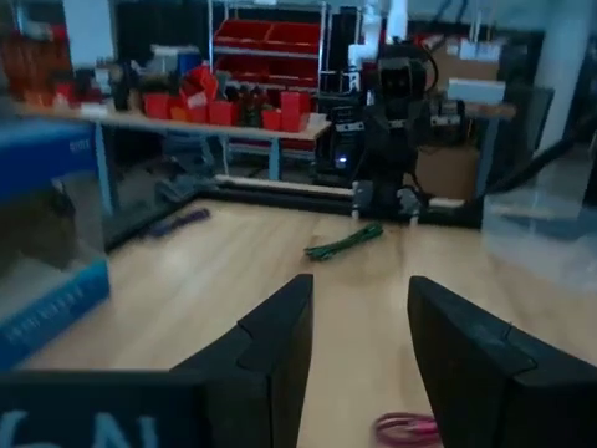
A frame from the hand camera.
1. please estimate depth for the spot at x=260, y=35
436.2 centimeters.
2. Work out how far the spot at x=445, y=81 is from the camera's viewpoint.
249.2 centimeters.
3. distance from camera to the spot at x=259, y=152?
398.2 centimeters.
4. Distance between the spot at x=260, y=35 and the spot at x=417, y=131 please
429.9 centimeters.
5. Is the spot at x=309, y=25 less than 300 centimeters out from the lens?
No.
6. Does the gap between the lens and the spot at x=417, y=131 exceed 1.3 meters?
No.
